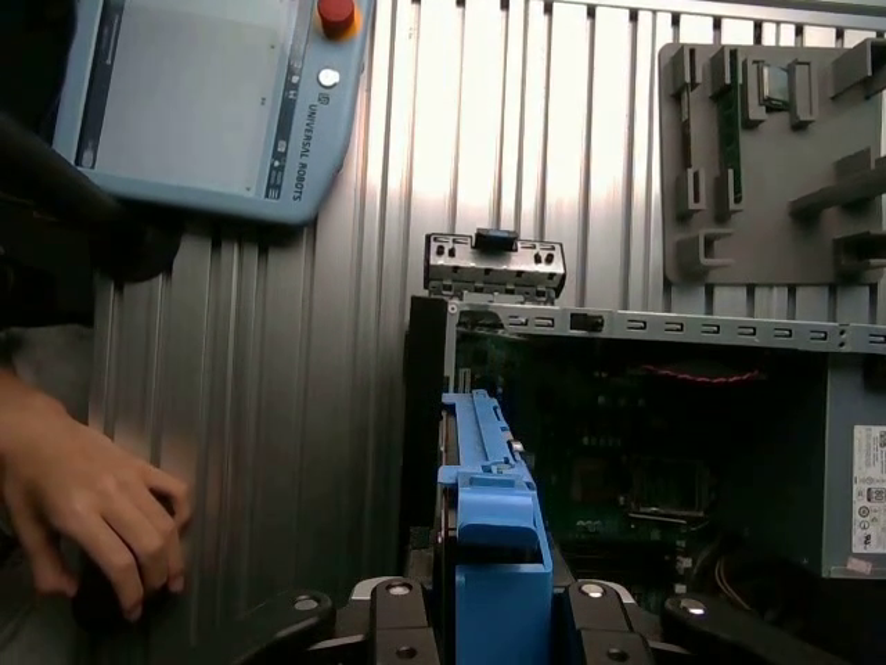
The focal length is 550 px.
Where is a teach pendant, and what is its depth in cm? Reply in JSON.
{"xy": [206, 104], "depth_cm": 44.0}
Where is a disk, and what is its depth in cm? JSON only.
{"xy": [490, 554], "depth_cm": 11.8}
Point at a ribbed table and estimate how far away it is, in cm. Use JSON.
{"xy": [403, 165], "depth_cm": 47.9}
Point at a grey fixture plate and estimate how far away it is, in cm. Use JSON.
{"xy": [769, 139], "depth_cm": 49.1}
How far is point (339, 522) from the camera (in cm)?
46.5
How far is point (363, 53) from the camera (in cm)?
44.7
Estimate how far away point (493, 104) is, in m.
0.486
